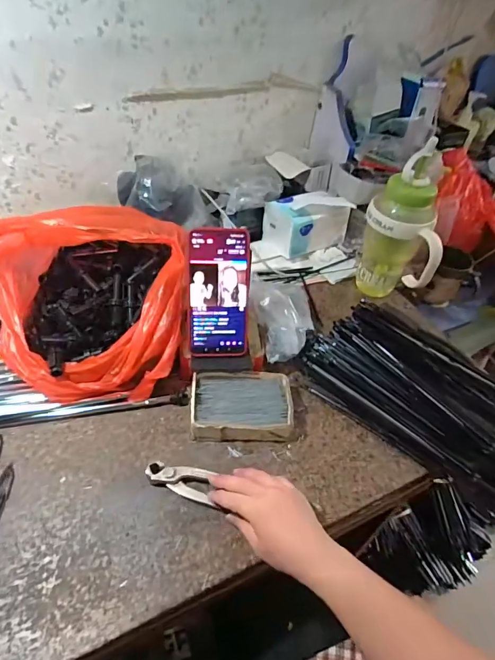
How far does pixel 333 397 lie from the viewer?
1.897 ft

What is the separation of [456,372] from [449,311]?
0.34 m

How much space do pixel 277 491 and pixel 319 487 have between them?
0.09 meters

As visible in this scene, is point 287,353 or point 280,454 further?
point 287,353

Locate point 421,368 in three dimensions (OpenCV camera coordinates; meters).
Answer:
(0.256, 0.058, 0.594)

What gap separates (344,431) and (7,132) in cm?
68.2

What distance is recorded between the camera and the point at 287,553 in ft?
1.25

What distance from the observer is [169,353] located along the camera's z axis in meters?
0.52

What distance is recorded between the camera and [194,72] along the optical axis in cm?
69.2

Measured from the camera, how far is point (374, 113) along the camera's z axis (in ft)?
2.72

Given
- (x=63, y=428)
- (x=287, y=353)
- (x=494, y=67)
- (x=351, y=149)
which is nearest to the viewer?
(x=63, y=428)

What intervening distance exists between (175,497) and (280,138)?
0.74 metres

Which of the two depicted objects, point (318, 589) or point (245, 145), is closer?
point (318, 589)

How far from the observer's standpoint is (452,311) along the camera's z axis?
87.3cm

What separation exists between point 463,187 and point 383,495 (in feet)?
2.16

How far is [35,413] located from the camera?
512mm

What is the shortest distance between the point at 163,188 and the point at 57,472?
1.531 feet

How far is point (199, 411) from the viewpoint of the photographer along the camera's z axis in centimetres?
51.7

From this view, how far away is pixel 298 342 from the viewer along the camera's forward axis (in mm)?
593

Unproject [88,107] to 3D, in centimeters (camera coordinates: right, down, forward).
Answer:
(-25.7, -36.1, 65.2)

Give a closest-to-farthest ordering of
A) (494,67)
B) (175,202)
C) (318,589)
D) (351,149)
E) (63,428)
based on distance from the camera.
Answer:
(318,589), (63,428), (175,202), (351,149), (494,67)

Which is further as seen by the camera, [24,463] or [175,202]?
[175,202]

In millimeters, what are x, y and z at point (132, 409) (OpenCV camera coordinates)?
(-154, 106, 536)
